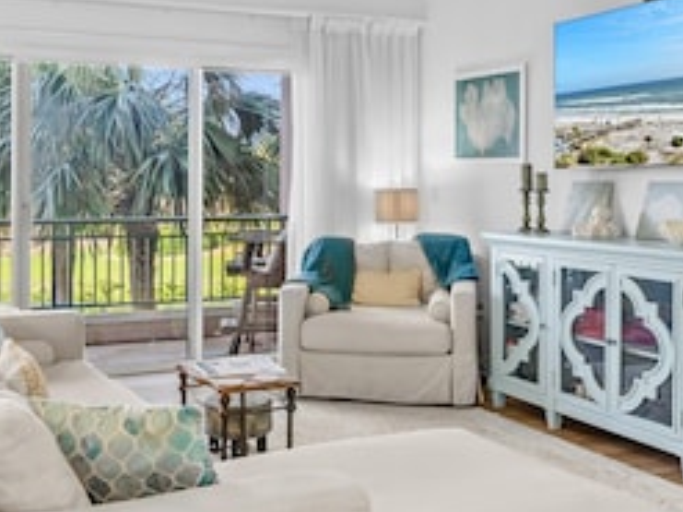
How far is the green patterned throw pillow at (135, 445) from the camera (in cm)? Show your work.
Edges: (31, 400), (217, 478)
True size ≈ 39.7 cm
Size in pixels = √((217 - 31)² + (478 - 400)²) = 202 px
Focal length ≈ 920 px
Distance from the camera = focal length · true size / size in pixels = 920 · 39.7 / 202 = 180.8 cm
